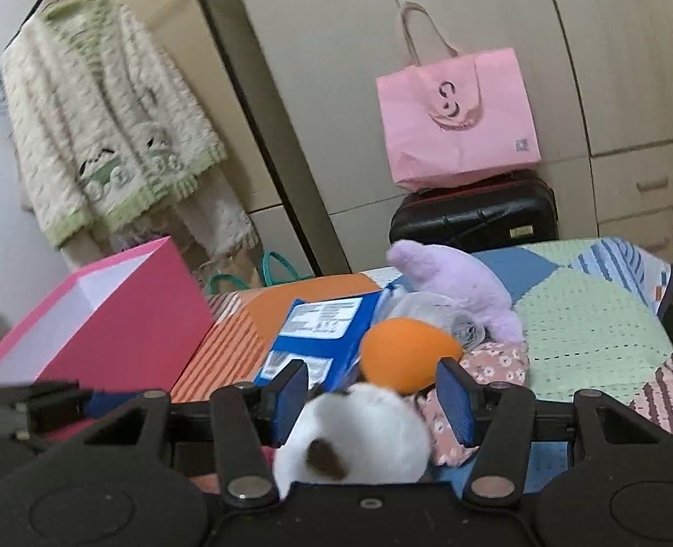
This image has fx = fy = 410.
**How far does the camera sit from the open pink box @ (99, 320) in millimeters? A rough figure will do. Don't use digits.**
three hundred three millimetres

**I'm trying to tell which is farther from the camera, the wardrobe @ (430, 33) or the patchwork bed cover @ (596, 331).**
the wardrobe

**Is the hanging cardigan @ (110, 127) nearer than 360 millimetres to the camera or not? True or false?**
false

